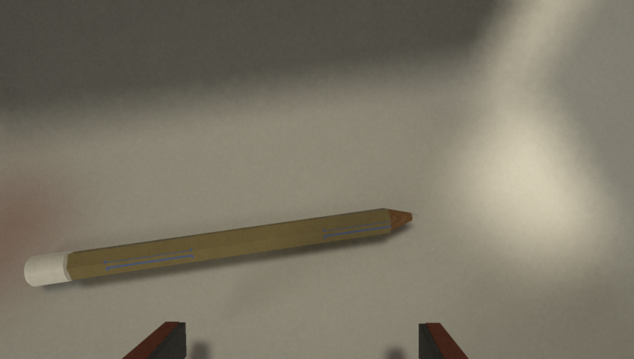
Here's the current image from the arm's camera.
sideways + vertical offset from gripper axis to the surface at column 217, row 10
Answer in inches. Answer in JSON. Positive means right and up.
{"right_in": -1.9, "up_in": 4.8}
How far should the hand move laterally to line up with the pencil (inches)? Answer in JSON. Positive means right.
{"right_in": -1.3}
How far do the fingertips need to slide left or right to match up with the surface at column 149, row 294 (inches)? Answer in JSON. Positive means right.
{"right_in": -2.1}
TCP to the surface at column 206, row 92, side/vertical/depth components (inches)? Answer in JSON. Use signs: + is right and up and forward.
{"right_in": -1.8, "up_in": 3.1, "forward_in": 2.7}
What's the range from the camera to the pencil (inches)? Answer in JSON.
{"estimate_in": 5.8}
